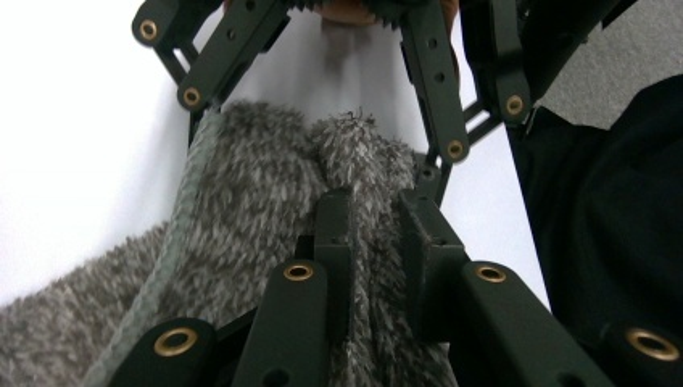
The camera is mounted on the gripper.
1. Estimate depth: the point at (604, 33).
115.7 cm
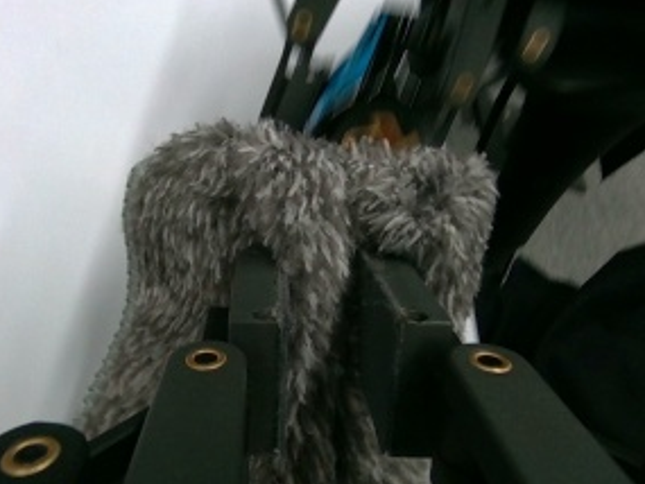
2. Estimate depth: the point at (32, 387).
17.6 cm
